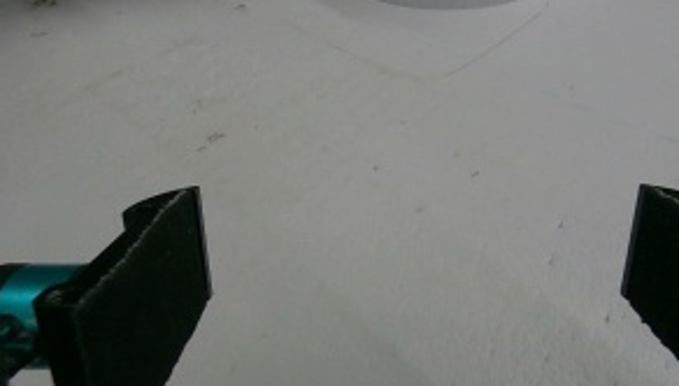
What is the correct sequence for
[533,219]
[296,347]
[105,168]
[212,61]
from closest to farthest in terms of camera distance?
1. [296,347]
2. [533,219]
3. [105,168]
4. [212,61]

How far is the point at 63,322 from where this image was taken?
6.2 centimetres

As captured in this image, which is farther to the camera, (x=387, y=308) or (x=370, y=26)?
(x=370, y=26)

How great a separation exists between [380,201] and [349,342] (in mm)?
66

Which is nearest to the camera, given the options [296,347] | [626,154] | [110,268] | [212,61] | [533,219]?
[110,268]

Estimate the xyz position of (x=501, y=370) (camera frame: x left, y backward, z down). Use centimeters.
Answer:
(-5.1, -15.5, 5.6)

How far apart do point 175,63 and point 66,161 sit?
9.1cm

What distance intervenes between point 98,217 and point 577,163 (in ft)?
0.683

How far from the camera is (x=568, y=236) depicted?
190mm

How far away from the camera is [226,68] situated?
29.8 centimetres

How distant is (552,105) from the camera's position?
248 mm

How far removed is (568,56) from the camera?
0.277 metres

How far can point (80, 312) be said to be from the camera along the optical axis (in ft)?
0.205

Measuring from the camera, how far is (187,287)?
9.3cm

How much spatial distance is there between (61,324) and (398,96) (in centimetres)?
22.2

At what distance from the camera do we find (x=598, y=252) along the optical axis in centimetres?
18.3

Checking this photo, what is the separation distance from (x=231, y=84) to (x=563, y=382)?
219 mm

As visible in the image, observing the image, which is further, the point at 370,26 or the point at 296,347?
the point at 370,26

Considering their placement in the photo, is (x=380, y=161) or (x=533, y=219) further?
(x=380, y=161)

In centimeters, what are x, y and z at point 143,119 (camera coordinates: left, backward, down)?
(10.2, -26.8, -3.8)

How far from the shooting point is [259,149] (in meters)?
0.241

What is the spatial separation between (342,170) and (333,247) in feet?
0.144

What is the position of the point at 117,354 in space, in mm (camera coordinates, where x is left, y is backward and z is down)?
(30, -70, 22)
